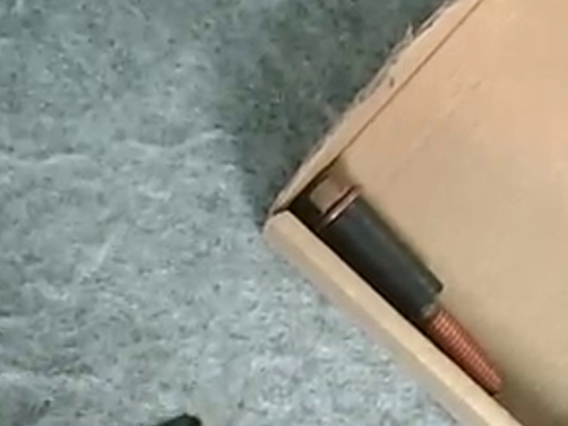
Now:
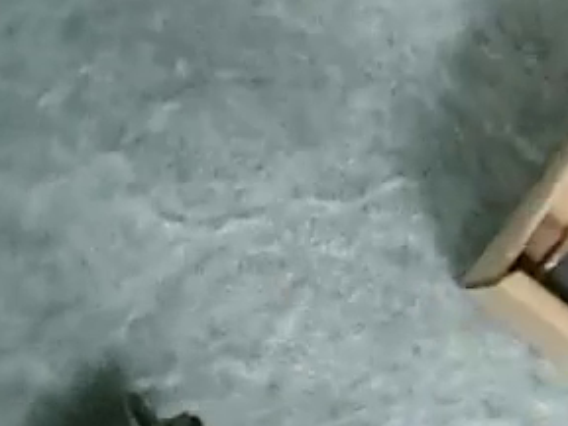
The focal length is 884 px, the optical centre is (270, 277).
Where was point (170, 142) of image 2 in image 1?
[3, 75]
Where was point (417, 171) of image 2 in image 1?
[233, 126]
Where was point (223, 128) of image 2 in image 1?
[55, 67]
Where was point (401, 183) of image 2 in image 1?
[217, 135]
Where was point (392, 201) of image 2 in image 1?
[207, 150]
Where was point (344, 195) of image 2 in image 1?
[164, 141]
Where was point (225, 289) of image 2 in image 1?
[44, 218]
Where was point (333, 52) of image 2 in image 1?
[165, 7]
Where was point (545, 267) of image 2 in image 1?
[327, 218]
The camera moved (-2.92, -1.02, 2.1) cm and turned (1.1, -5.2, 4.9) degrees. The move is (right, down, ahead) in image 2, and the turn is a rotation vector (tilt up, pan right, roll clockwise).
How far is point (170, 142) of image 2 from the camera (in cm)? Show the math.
Same point in image 1: (3, 75)
Lens distortion: small
Without the rotation = (3, 75) rotated by (-1.1, 5.2, -4.9) degrees = (74, 117)
Parallax in x = 74 − 170 = -96 px
Pixels from centre = 74 − 270 = -196 px
Depth = (focal length × move right − pixels from centre × move ahead) ÷ parallax = (884 × (-2.92) − (-196) × 2.1) ÷ (-96) = (-2581.28 − (-411.6)) ÷ (-96) = -2169.68 ÷ (-96) = 22.6 cm
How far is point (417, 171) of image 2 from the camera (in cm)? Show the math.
Same point in image 1: (233, 126)
Lens distortion: small
Without the rotation = (233, 126) rotated by (-1.1, 5.2, -4.9) degrees = (301, 144)
Parallax in x = 301 − 417 = -116 px
Pixels from centre = 301 − 270 = 31 px
Depth = (focal length × move right − pixels from centre × move ahead) ÷ parallax = (884 × (-2.92) − 31 × 2.1) ÷ (-116) = (-2581.28 − 65.1) ÷ (-116) = -2646.38 ÷ (-116) = 22.8 cm
